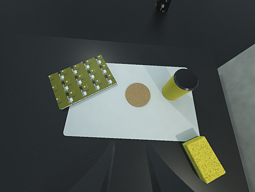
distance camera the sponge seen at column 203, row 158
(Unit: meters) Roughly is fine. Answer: ~0.29 m
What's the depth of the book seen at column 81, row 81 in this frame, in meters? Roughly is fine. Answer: ~0.39 m
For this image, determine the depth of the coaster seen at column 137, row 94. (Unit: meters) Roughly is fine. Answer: ~0.38 m
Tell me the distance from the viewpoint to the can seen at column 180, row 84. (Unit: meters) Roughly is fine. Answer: ~0.28 m
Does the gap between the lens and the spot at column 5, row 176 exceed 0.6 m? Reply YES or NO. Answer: NO
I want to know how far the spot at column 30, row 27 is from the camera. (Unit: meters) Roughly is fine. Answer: ~1.49 m
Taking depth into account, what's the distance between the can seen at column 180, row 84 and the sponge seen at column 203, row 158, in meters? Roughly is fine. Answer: ~0.23 m
